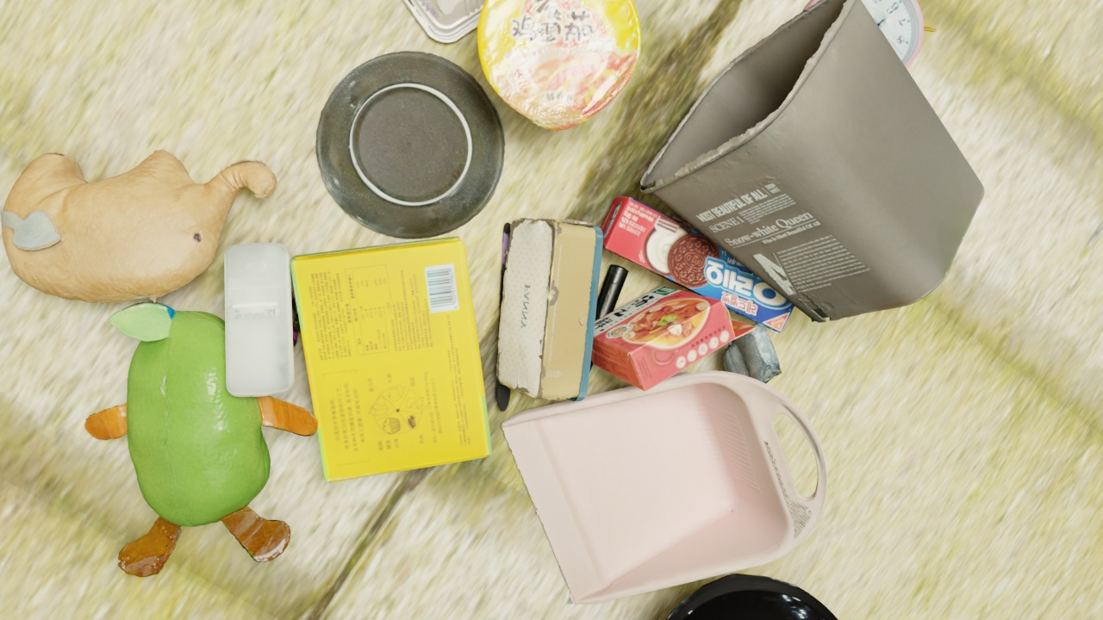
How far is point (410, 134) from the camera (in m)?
0.74
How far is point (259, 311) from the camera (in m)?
0.68
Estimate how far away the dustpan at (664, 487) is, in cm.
76.7
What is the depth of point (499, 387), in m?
0.78
